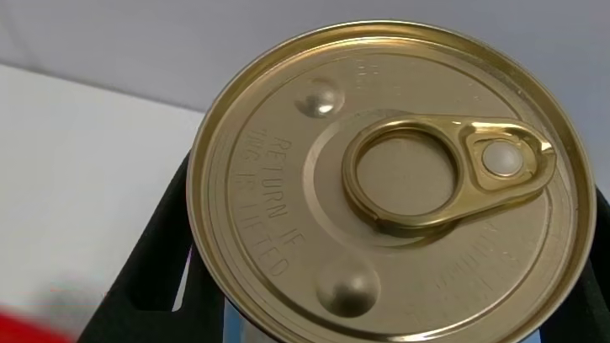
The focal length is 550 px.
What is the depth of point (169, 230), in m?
0.095
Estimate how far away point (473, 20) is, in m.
0.253
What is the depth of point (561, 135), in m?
0.096
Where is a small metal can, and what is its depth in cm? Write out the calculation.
Position in the image: (392, 194)
Edges: (217, 284), (562, 112)
Apparent size = sqrt((562 - 217)**2 + (284 - 112)**2) = 385 px
Real size ~ 6.6 cm
Depth = focal length * real size / apparent size = 550 * 6.6 / 385 = 9.4 cm
